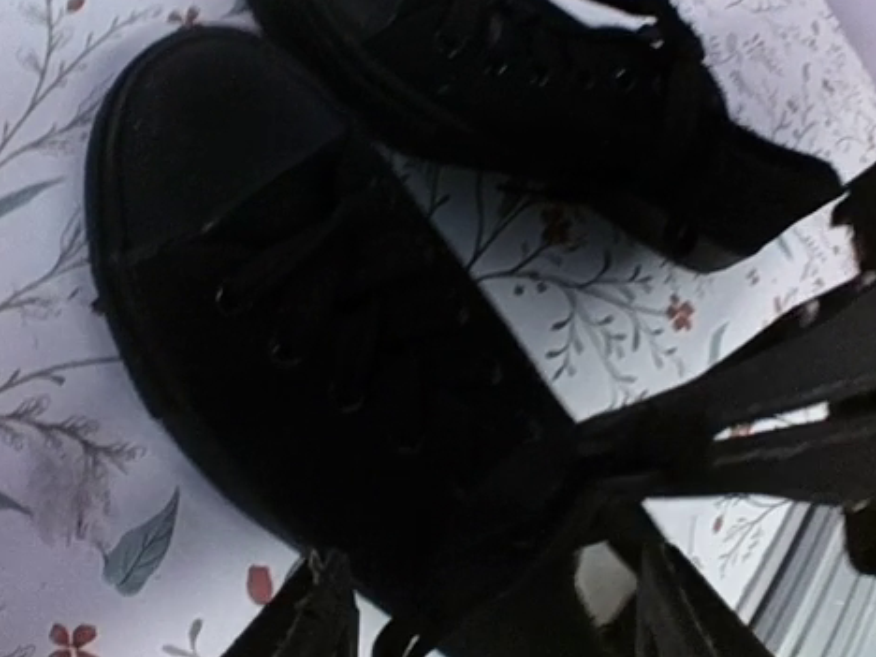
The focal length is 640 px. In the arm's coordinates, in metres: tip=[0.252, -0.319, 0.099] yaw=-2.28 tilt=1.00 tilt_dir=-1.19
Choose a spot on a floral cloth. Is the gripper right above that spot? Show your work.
Floral cloth: pixel (73, 564)
Going straight down, the gripper lands at: (314, 539)
Gap right in the picture ~ -0.065 m
Gap up in the picture ~ -0.012 m
Picture right, in the arm's axes = (cos(yaw), sin(yaw)) = (cos(-2.28), sin(-2.28)) = (-0.651, -0.759)
Picture up, in the arm's axes = (-sin(yaw), cos(yaw)) = (0.759, -0.651)
Move = gap right * picture right + gap up * picture up = -0.065 * (-0.651, -0.759) + (-0.012) * (0.759, -0.651) = (0.033, 0.057) m
New position = tip + move = (0.252, -0.319) + (0.033, 0.057) = (0.285, -0.262) m
Length of the move = sqrt(0.033**2 + 0.057**2) = 0.066 m
Lined up (within 0.02 m)? 0.066 >= 0.02, so no
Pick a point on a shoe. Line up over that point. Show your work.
Shoe: pixel (468, 72)
Going straight down, the gripper lands at: (314, 539)
Gap right in the picture ~ 0.022 m
Gap up in the picture ~ 0.136 m
Picture right, in the arm's axes = (cos(yaw), sin(yaw)) = (cos(-2.28), sin(-2.28)) = (-0.651, -0.759)
Picture up, in the arm's axes = (-sin(yaw), cos(yaw)) = (0.759, -0.651)
Move = gap right * picture right + gap up * picture up = 0.022 * (-0.651, -0.759) + 0.136 * (0.759, -0.651) = (0.089, -0.105) m
New position = tip + move = (0.252, -0.319) + (0.089, -0.105) = (0.341, -0.424) m
Length of the move = sqrt(0.089**2 + (-0.105)**2) = 0.138 m
Lined up to begin with (within 0.02 m)? 0.138 >= 0.02, so no
